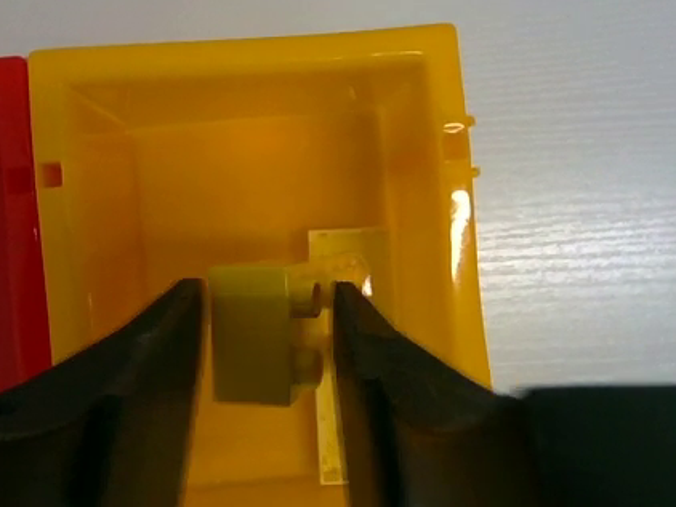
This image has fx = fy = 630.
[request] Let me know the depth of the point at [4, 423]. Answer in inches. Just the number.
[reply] 2.5
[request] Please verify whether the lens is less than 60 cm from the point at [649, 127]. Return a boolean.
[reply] true
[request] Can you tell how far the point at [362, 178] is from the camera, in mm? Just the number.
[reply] 233
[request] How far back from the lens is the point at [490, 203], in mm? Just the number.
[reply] 244
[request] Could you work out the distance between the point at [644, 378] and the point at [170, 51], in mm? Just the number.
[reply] 212
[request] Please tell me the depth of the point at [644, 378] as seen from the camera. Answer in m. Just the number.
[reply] 0.252
